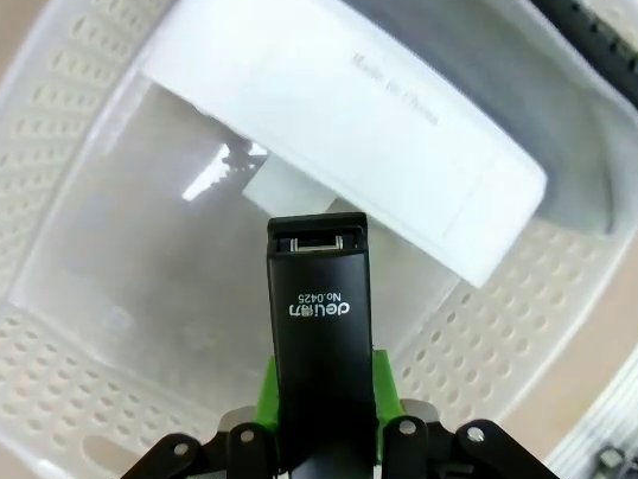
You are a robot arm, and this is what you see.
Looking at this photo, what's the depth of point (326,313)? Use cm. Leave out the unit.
10.8
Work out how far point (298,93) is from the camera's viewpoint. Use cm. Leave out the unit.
11.0
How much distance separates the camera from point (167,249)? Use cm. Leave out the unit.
18.8
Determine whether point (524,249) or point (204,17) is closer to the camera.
point (204,17)
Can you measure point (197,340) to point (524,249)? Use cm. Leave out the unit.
16.2
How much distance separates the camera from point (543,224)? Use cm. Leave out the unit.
17.9
